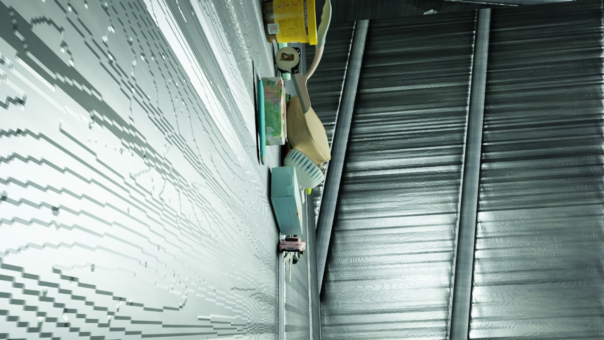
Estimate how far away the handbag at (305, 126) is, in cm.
119.1
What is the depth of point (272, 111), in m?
0.795
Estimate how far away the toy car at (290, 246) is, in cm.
97.0
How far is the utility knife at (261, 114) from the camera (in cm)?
75.8
